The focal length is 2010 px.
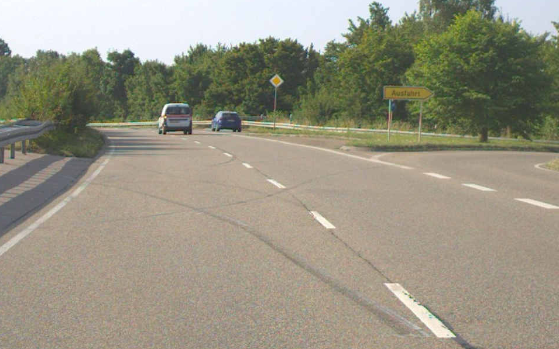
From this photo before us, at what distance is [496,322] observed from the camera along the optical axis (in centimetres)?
1408

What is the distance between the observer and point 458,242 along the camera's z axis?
73.2 ft

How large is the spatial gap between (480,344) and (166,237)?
1023 cm

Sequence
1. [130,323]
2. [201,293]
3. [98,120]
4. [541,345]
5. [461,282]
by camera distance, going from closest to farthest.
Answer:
[541,345] < [130,323] < [201,293] < [461,282] < [98,120]

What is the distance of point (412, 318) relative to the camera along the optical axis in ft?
46.6

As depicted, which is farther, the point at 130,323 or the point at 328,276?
the point at 328,276

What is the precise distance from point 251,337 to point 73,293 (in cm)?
323

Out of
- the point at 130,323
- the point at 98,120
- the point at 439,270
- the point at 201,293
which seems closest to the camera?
the point at 130,323

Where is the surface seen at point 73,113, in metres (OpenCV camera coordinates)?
(-6.46, -1.90, 62.68)

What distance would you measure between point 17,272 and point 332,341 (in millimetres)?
5869

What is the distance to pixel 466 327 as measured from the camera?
13773mm

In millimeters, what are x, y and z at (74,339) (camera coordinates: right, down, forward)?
(-1318, 1054, 12889)

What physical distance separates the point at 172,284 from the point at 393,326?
3448 mm

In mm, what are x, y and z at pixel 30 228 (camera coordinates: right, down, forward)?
(-2971, 647, 23939)

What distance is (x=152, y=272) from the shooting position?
1800cm

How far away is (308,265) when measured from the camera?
18825 millimetres

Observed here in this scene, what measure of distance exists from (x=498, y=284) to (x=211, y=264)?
10.1 feet

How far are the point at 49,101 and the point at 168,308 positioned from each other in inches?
1900

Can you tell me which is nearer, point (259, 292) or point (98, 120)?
point (259, 292)

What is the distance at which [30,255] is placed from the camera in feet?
64.8

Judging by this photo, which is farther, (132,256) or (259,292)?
(132,256)

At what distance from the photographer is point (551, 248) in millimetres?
21230

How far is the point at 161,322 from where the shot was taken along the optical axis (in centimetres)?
1399
